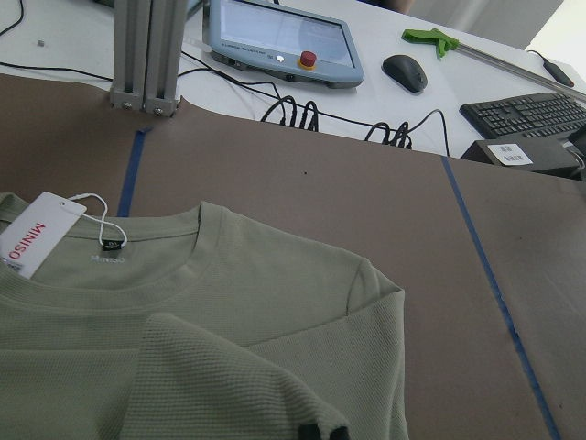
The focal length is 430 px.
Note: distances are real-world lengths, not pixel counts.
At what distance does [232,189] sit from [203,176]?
32 mm

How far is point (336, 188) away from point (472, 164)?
24.5 cm

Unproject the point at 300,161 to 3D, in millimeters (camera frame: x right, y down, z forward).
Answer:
(9, -72, 507)

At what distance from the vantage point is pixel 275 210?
44.8 cm

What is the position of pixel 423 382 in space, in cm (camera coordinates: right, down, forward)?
(11.5, 14.2, 37.8)

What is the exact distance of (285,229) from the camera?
1.433 feet

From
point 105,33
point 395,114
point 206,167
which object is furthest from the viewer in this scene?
point 395,114

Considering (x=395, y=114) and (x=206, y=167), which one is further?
(x=395, y=114)

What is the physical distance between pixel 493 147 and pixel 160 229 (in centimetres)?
59.6

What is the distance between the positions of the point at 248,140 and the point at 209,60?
0.336 metres

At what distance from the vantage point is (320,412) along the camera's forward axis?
7.04 inches

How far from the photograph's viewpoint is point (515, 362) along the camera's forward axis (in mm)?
423

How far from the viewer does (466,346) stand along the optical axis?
417 millimetres

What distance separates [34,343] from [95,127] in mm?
230

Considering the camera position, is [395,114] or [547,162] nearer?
[547,162]

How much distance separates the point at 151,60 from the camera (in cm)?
42.0

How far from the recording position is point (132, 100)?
1.482ft

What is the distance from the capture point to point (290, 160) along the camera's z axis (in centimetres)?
50.2

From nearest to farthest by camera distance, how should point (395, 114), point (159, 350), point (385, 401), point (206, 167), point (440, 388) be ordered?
1. point (159, 350)
2. point (385, 401)
3. point (440, 388)
4. point (206, 167)
5. point (395, 114)

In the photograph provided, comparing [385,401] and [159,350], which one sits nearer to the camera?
[159,350]

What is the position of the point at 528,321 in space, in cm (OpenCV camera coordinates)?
(25.6, 10.7, 46.2)

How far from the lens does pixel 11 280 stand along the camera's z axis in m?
0.319

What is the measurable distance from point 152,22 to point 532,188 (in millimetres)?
554
